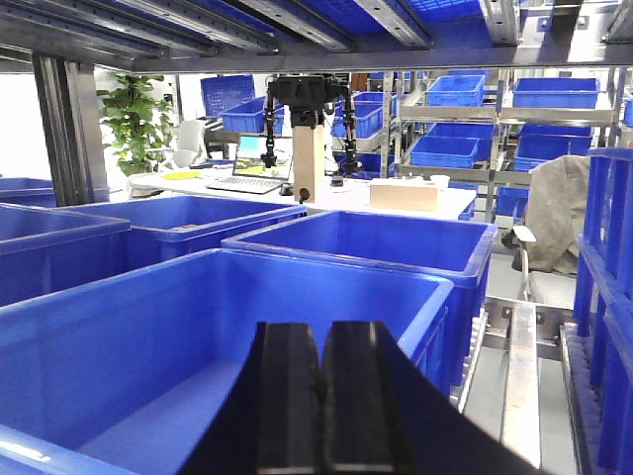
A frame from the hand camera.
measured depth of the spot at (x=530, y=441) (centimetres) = 52.0
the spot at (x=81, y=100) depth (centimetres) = 100.8
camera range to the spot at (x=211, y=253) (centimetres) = 62.3
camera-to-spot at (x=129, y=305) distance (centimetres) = 49.1
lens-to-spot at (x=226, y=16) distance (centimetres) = 78.3
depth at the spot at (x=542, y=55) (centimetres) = 75.6
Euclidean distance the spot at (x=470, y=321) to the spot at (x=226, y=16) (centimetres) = 59.0
